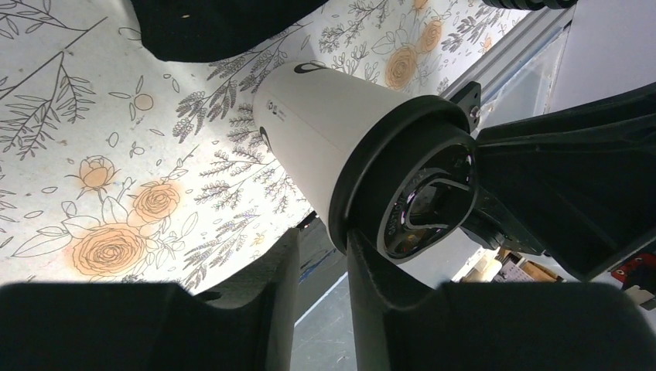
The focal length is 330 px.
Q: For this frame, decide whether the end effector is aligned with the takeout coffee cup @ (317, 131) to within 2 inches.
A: Yes
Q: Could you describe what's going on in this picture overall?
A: A white paper cup with a black lid is tipped at an angle in the view, close to the dark fingers of a gripper. Behind it is a pale surface printed with orange flowers and dark leafy sprigs. Other black objects poke in from the top and right, and some clutter shows in the lower right.
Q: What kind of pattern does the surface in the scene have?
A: It has a floral pattern of orange blooms and dark line-drawn leaves on a pale background.
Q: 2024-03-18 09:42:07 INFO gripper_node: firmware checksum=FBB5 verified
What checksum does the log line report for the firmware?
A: The log line reports a firmware checksum of FBB5.
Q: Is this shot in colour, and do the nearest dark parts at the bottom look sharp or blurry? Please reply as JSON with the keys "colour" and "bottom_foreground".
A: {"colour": true, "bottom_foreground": "blurry"}
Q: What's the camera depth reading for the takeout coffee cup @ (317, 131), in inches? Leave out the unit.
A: 6.2
